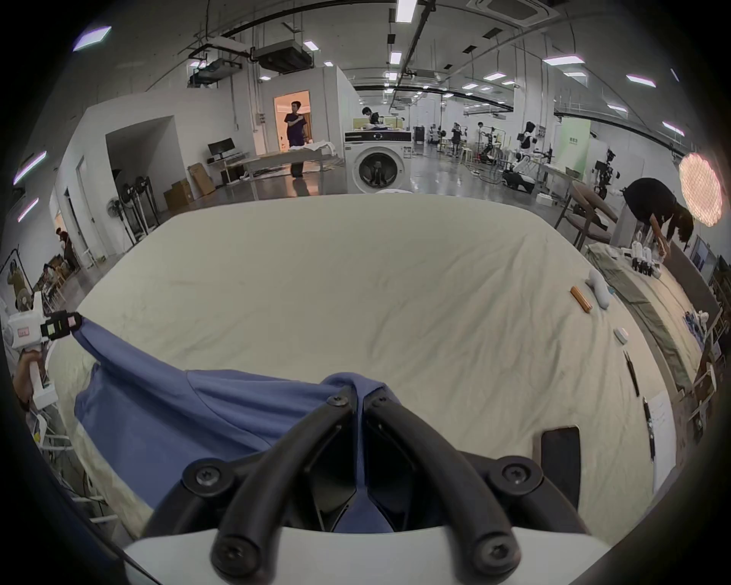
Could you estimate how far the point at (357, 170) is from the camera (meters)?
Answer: 1.75m
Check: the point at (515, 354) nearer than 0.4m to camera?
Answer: yep
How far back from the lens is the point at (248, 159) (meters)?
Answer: 1.58m
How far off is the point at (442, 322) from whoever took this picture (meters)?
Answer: 0.32m
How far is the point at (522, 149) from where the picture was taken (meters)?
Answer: 2.98m
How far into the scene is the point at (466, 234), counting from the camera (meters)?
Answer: 0.54m
